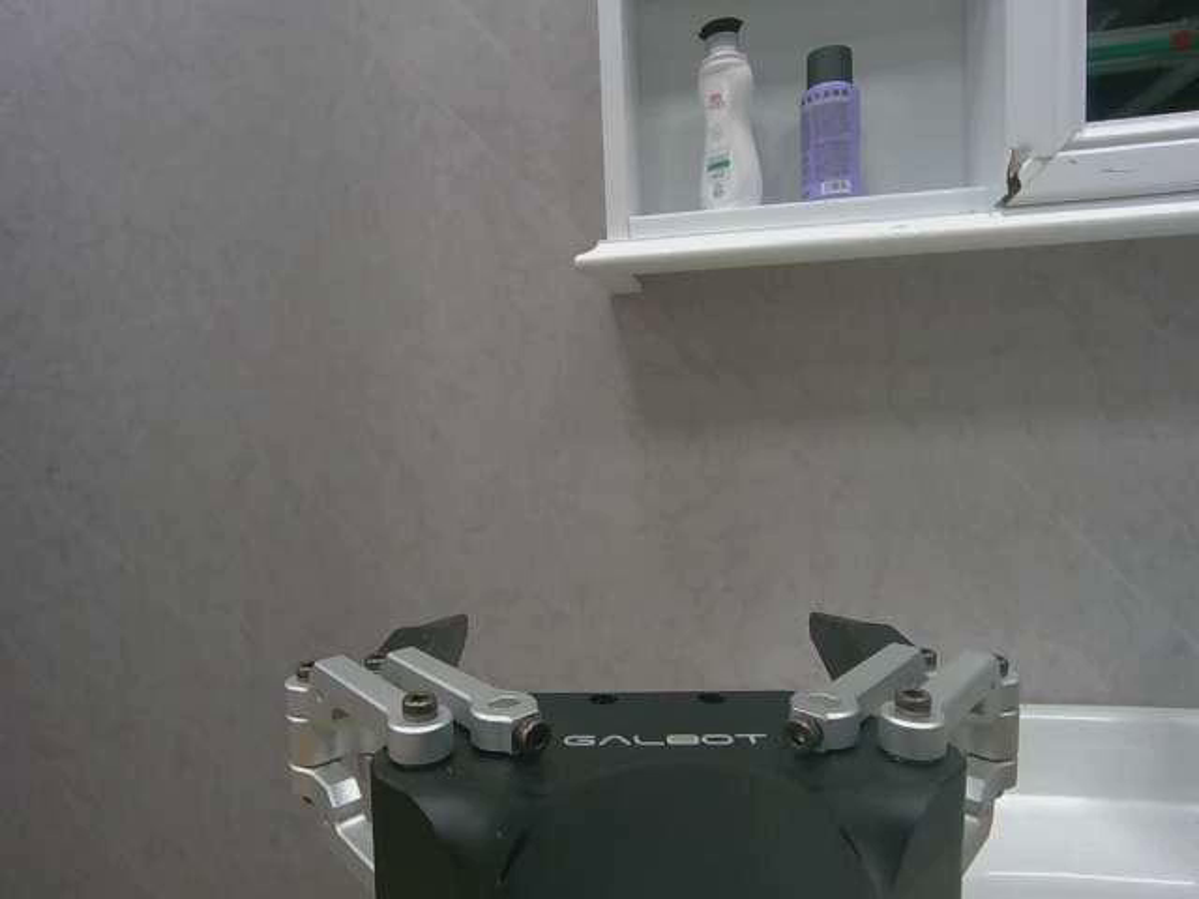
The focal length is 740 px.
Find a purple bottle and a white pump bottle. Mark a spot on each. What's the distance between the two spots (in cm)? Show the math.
Purple bottle: at (827, 126), depth ≈ 55.3 cm
White pump bottle: at (727, 113), depth ≈ 55.8 cm
Offset across the image ≈ 7.5 cm
Depth offset = 55.8 − 55.3 = 0.5 cm
Distance = √(offset across the image² + depth offset²) = √(7.5² + 0.5²) = 7.5 cm
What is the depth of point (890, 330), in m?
0.622
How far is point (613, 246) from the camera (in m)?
0.546
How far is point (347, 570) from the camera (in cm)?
74.7
